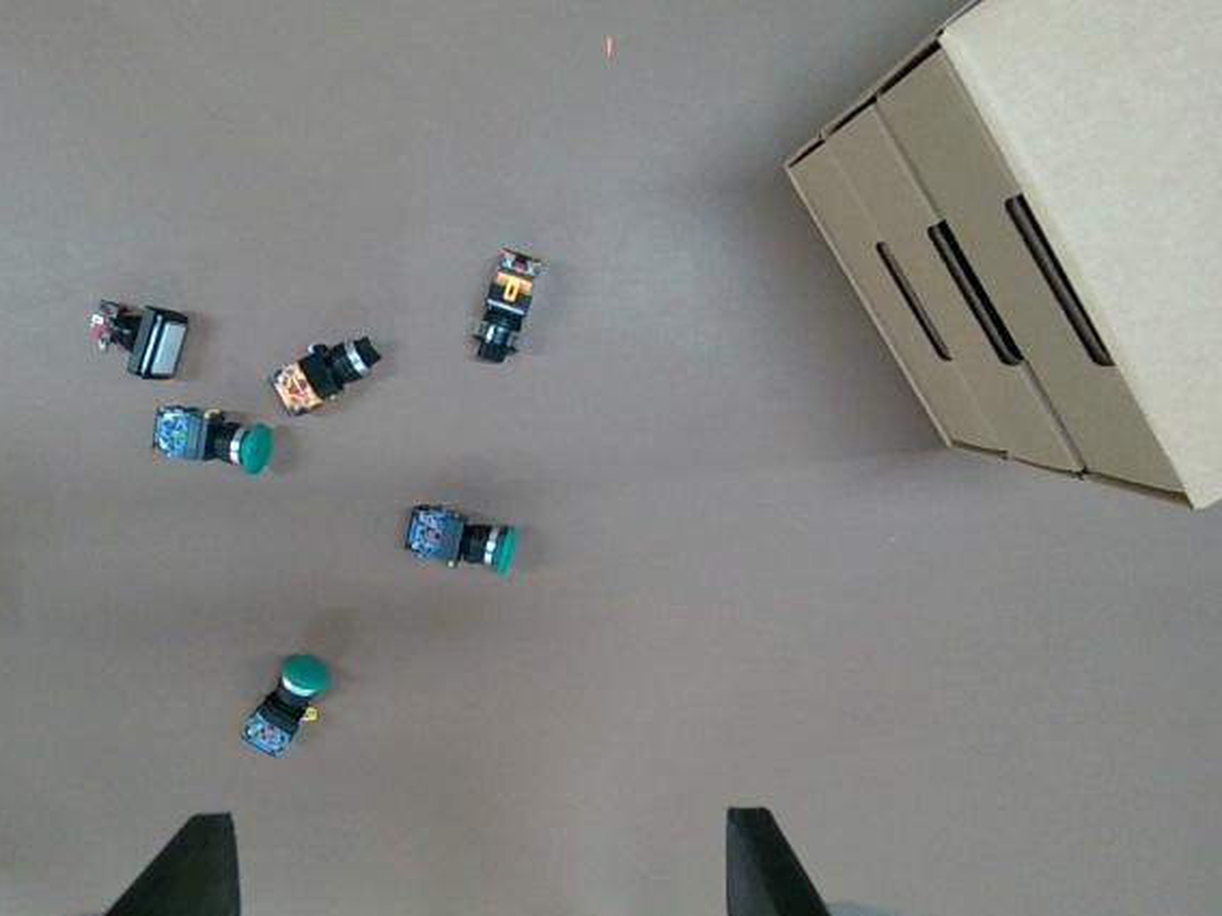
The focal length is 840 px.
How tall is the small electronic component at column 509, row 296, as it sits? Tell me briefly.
It's 1.4 in tall.
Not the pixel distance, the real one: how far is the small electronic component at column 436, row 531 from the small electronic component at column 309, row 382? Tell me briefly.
I get 5.5 in.
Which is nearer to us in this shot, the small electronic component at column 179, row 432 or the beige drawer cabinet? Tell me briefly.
Going with the beige drawer cabinet.
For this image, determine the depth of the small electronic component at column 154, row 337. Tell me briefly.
Estimated at 23.3 in.
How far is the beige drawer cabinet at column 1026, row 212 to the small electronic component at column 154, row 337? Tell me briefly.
Around 21.3 in.
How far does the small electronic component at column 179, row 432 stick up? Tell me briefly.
It stands 1.3 in high.
